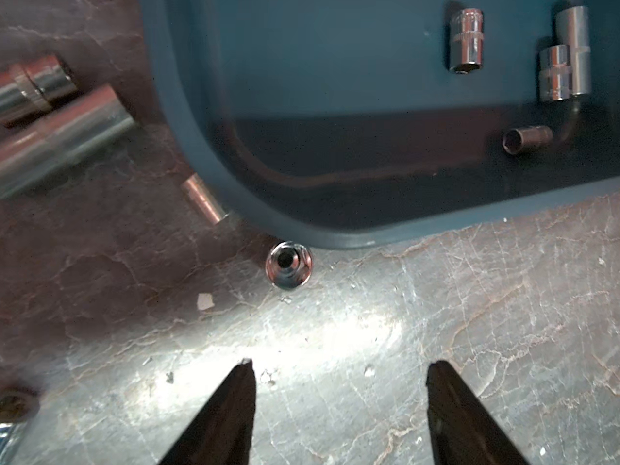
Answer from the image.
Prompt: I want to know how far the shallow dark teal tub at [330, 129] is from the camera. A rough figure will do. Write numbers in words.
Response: Fifteen centimetres

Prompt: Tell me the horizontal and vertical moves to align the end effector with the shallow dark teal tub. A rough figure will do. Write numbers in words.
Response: Left: one centimetre, then up: four centimetres

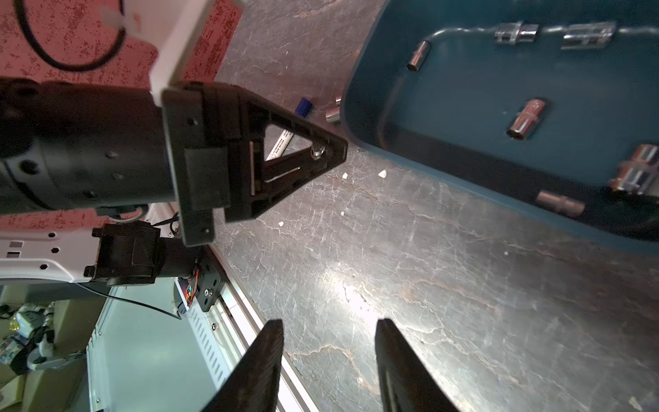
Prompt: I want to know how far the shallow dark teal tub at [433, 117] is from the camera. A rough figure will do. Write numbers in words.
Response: Twenty-three centimetres

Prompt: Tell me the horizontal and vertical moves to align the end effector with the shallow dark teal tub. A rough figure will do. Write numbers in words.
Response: Right: eleven centimetres, then up: five centimetres

